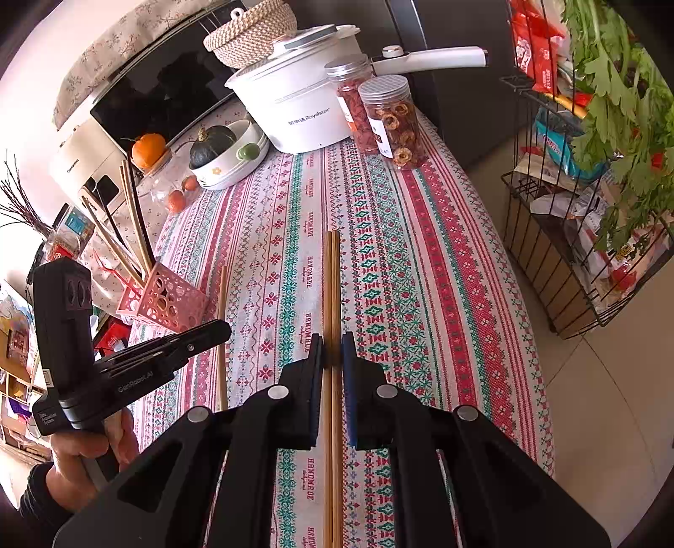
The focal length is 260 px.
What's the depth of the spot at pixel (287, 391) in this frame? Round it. ~8 cm
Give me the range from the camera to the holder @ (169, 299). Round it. ~27 cm
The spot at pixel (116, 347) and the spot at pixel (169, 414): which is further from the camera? the spot at pixel (116, 347)
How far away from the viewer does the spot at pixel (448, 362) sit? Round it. ~19 cm
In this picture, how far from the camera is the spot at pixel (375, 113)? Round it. ~25 cm
